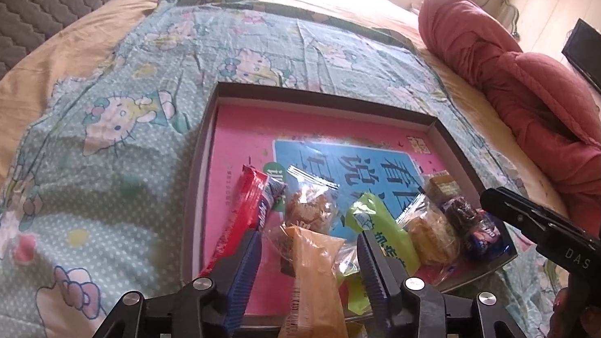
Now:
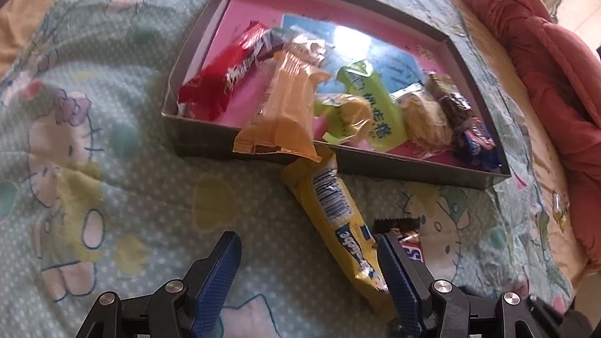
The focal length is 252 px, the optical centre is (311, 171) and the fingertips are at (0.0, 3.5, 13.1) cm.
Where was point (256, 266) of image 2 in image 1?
out of view
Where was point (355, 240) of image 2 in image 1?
out of view
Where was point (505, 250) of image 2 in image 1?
[520, 323]
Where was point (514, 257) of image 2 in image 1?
[529, 322]
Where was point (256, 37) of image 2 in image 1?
[257, 197]
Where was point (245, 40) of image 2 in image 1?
[247, 203]
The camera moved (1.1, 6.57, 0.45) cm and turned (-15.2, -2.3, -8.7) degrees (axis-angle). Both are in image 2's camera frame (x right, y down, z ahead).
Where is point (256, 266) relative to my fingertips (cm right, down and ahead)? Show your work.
Same point in image 1: out of view, so can't triangulate
Depth by eye ≈ 12.7 cm
Right of the camera ≈ -3.0 cm
Down from the camera ≈ 5.1 cm
Offset = (right, down, depth) - fingertips = (-3.0, 5.1, 12.7) - (0.0, 3.5, 13.1) = (-3.0, 1.6, -0.4) cm
Would the fingertips close on that exact spot? maybe
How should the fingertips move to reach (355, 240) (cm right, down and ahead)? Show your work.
Same point in image 1: out of view, so can't triangulate
Depth by eye ≈ 12.9 cm
Right of the camera ≈ 2.3 cm
Down from the camera ≈ 3.7 cm
Offset = (right, down, depth) - fingertips = (2.3, 3.7, 12.9) - (0.0, 3.5, 13.1) = (2.3, 0.2, -0.2) cm
Would the fingertips close on that exact spot? maybe
